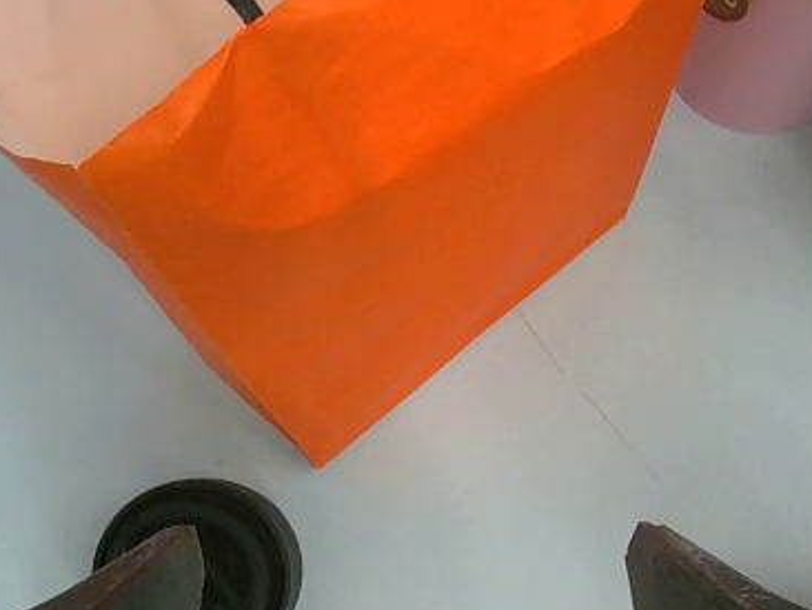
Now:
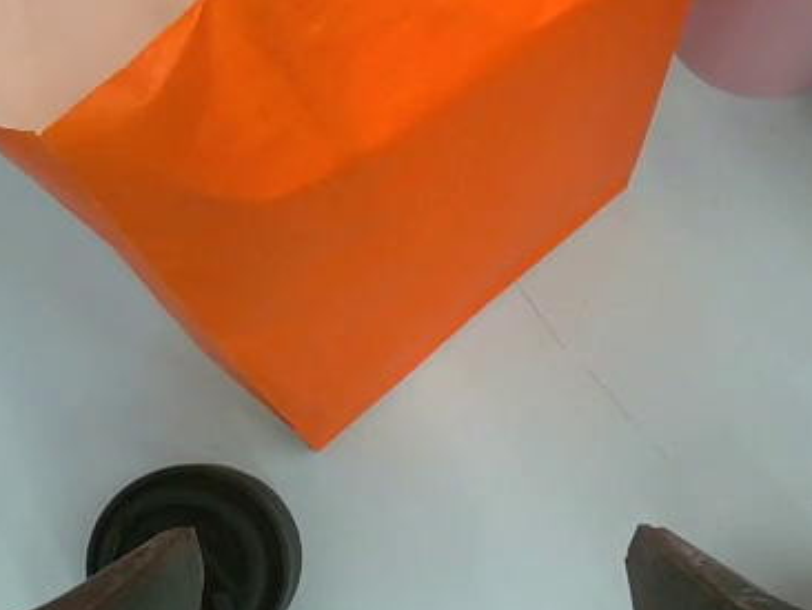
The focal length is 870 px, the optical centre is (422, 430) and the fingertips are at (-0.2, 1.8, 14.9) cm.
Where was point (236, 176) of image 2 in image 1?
[256, 206]
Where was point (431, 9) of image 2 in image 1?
[443, 54]
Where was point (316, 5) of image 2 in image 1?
[335, 49]
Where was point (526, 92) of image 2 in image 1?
[531, 129]
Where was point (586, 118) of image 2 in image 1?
[587, 153]
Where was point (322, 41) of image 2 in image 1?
[340, 82]
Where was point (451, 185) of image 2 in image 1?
[457, 215]
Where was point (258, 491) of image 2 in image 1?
[261, 505]
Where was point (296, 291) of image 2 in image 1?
[306, 315]
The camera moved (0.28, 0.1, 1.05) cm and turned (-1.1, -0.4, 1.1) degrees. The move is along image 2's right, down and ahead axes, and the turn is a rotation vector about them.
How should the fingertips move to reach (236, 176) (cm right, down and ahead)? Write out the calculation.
In image 1: (256, 206)
Lens distortion: small
Without the rotation = (256, 206) rotated by (1.1, 0.4, -1.1) degrees = (257, 192)
Shift in x = 257 - 236 = 21 px
Pixels from centre = 257 - 422 = -165 px
Depth = (focal length * move right - pixels from centre * move ahead) / shift = (870 * 0.28 - (-165) * 1.05) / 21 = (243.6 - (-173.25)) / 21 = 416.85 / 21 = 19.9 cm
Right of the camera = (x - centre x) * depth / focal length = (236 - 422) * 19.9 / 870 = -4.3 cm
Down from the camera = (y - centre y) * depth / focal length = (176 - 430) * 19.9 / 870 = -5.8 cm
From the fingertips = (right, down, depth) - fingertips = (-4.3, -5.8, 19.9) - (-0.2, 1.8, 14.9) = (-4.1, -7.6, 5.0) cm
Between the fingers? no
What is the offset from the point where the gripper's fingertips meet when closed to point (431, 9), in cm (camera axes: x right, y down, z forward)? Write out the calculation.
In image 1: (443, 54)
Lens distortion: small
Without the rotation = (443, 54) rotated by (1.1, 0.4, -1.1) degrees = (442, 34)
Shift in y = 34 - 9 = 25 px
Pixels from centre = 34 - 430 = -396 px
Depth = (focal length * move down - pixels from centre * move ahead) / shift = (870 * 0.1 - (-396) * 1.05) / 25 = (87 - (-415.8)) / 25 = 502.8 / 25 = 20.1 cm
Right of the camera = (x - centre x) * depth / focal length = (431 - 422) * 20.1 / 870 = 0.2 cm
Down from the camera = (y - centre y) * depth / focal length = (9 - 430) * 20.1 / 870 = -9.7 cm
From the fingertips = (right, down, depth) - fingertips = (0.2, -9.7, 20.1) - (-0.2, 1.8, 14.9) = (0.4, -11.5, 5.2) cm
Between the fingers? no
